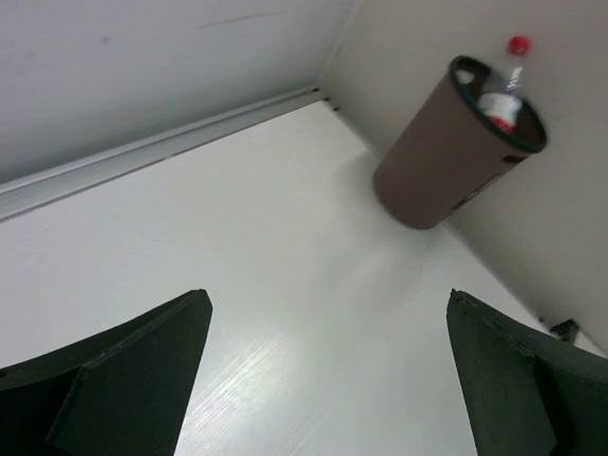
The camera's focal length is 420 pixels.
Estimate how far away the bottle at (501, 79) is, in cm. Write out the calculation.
Actual span ≈ 5.7 cm
Edges: (488, 76), (521, 85)
Span in the image = √((521 - 488)² + (85 - 76)²) = 34 px
Depth = focal length × actual span / span in the image = 420 × 5.7 / 34 = 70.4 cm
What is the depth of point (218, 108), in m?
0.70
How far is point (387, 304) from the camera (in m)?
0.63
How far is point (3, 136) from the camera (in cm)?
43.8
